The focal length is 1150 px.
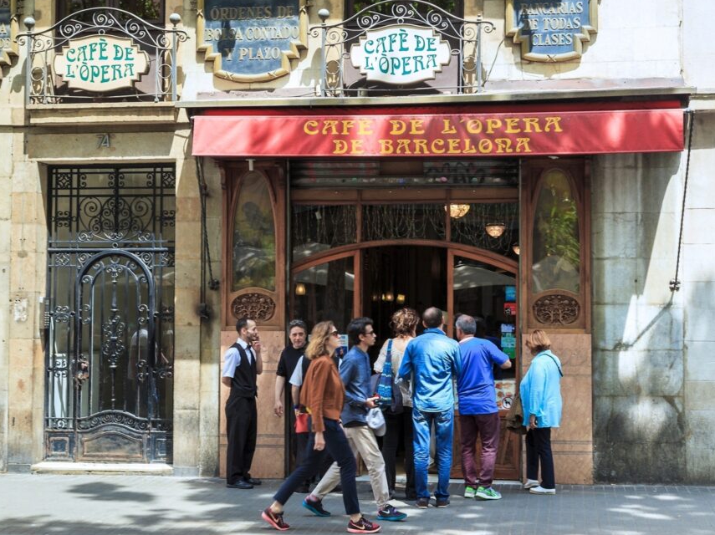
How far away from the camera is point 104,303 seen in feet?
42.3

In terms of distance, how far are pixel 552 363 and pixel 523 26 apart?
3.57m

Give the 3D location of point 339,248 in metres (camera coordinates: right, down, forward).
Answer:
(-0.20, -0.20, 12.45)

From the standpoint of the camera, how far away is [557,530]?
9.27 metres

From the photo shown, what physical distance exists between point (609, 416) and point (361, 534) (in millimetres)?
3752

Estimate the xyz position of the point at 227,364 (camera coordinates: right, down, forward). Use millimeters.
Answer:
(-1309, 969, 11567)

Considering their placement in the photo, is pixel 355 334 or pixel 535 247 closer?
pixel 355 334

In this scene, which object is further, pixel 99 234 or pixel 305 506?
pixel 99 234

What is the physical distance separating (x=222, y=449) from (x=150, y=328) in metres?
1.61

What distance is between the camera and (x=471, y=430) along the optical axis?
10881 millimetres

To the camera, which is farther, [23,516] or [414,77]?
[414,77]

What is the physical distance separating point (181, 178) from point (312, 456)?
4324 mm

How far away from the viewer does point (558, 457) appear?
11.8m

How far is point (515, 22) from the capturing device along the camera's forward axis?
39.6 ft

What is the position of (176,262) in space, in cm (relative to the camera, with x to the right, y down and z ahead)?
(-197, -6, 1254)

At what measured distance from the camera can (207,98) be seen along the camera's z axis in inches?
486

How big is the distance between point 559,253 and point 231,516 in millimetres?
4387

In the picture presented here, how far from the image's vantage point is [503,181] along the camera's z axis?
12.2 m

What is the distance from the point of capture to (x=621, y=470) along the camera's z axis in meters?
11.7

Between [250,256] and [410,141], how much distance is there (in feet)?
7.15

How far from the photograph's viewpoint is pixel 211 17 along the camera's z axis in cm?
1259
